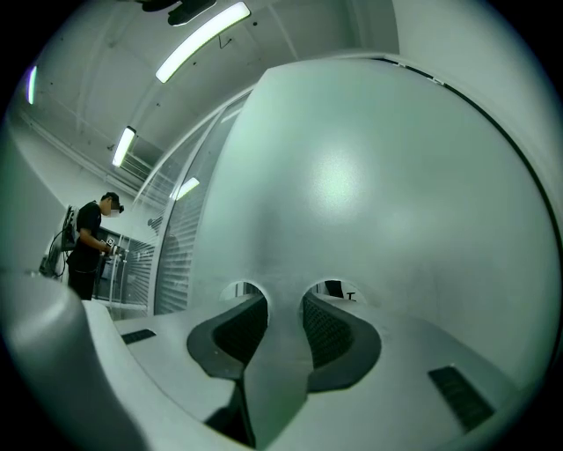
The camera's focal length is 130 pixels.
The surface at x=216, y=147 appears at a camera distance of 50.8 cm.
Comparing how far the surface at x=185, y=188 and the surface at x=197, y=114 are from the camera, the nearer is the surface at x=185, y=188.
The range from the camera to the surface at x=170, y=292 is 30.6 cm.
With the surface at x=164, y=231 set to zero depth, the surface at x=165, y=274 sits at -8.6 cm.
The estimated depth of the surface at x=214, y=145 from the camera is 53.6 cm.
